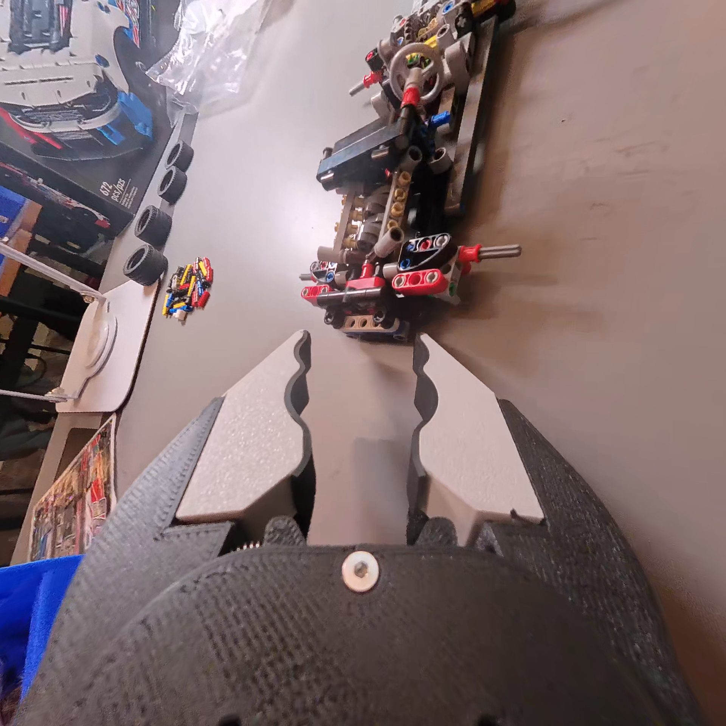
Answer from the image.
| nearer of the spot at (x=186, y=9) and the spot at (x=498, y=260) | the spot at (x=498, y=260) |
| nearer of the spot at (x=467, y=294) and the spot at (x=42, y=623) | the spot at (x=467, y=294) |
| nearer of the spot at (x=444, y=69) and the spot at (x=660, y=290) | the spot at (x=660, y=290) |
| lens-to-spot at (x=720, y=33) distance | 0.12m |
| distance the spot at (x=186, y=9) to the spot at (x=444, y=69) | 0.49m |
